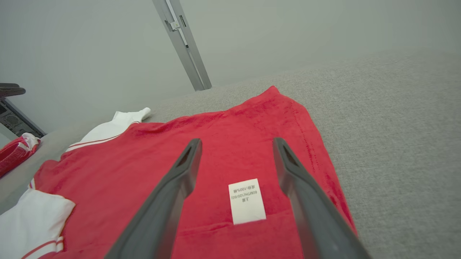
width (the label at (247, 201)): 1 inch
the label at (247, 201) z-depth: 6 inches
